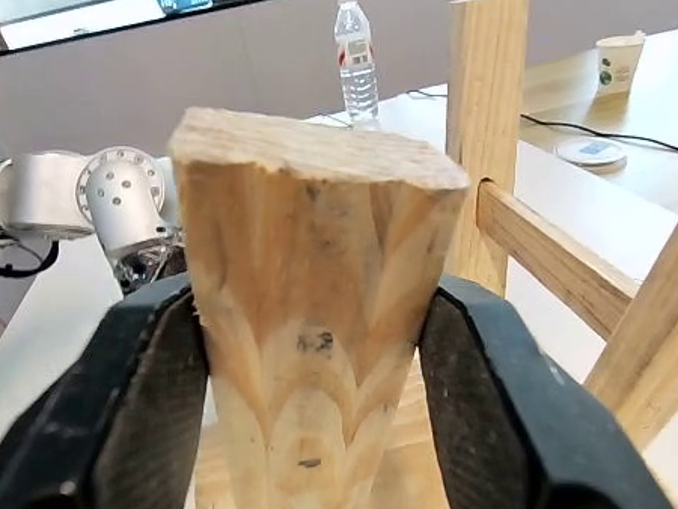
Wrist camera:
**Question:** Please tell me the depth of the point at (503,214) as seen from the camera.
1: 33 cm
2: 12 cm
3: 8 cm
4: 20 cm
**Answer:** 4: 20 cm

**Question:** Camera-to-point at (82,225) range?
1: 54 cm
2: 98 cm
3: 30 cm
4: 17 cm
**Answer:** 3: 30 cm

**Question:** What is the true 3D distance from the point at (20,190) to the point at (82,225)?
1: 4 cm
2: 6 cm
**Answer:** 1: 4 cm

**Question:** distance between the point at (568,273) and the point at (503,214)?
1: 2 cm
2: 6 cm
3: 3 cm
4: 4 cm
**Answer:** 4: 4 cm

